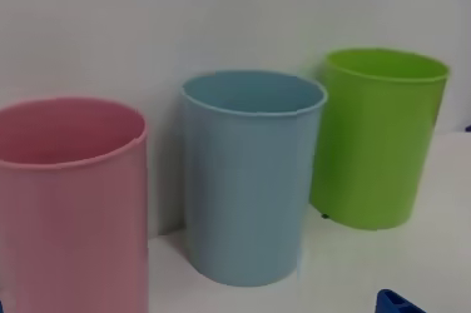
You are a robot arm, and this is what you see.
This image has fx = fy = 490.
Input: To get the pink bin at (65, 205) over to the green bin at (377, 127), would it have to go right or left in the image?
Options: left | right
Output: right
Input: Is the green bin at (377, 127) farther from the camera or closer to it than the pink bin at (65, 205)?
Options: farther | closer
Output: farther
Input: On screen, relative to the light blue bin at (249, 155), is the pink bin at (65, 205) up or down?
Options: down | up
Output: down
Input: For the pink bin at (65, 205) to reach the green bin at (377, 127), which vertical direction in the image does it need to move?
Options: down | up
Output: up
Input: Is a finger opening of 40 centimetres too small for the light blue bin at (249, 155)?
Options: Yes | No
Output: No
